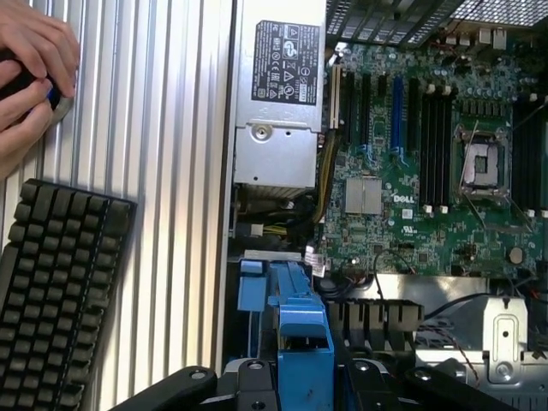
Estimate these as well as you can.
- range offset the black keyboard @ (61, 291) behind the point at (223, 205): 0.114 meters
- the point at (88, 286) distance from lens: 0.371 meters
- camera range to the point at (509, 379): 0.332 meters
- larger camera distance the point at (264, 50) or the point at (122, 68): The point at (122, 68)
